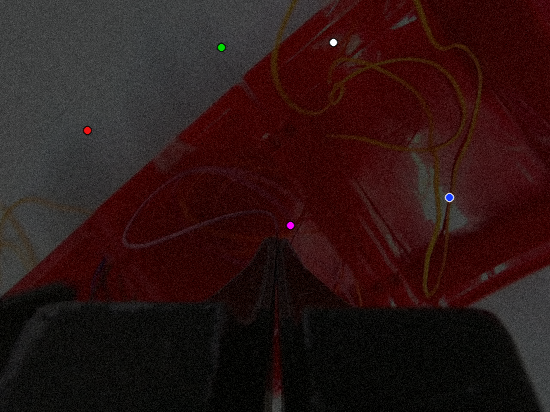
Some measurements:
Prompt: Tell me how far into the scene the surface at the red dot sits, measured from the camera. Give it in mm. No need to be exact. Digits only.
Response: 281

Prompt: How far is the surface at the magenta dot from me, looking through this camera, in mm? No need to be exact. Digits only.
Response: 249

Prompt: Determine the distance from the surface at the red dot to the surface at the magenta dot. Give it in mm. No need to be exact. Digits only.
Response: 189

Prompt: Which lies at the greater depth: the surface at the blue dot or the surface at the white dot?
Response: surface at the blue dot

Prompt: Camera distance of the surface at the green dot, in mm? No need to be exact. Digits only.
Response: 240

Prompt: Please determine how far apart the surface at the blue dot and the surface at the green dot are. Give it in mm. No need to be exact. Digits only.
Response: 188

